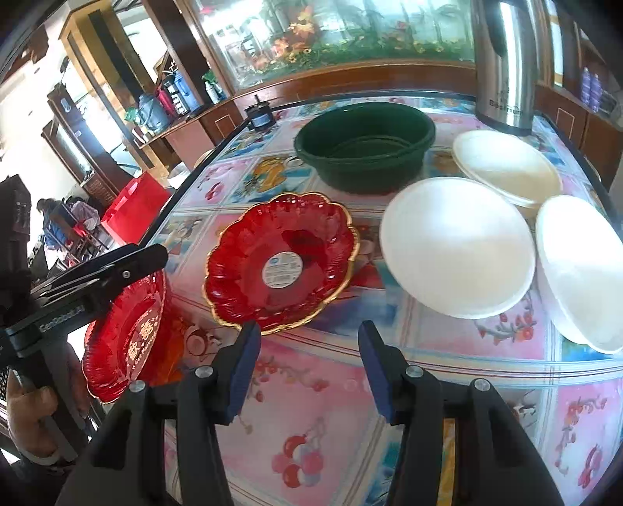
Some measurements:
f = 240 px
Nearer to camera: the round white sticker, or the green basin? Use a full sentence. Between the green basin and the round white sticker, the nearer to the camera turns out to be the round white sticker.
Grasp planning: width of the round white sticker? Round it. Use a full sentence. To fit around the round white sticker, the fingers should spread 2 inches.
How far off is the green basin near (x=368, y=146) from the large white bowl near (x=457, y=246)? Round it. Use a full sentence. The straight-line distance between the large white bowl near (x=457, y=246) and the green basin near (x=368, y=146) is 8 inches.
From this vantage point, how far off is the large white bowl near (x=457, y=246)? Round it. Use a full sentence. The scene depth at the large white bowl near (x=457, y=246) is 8 inches.
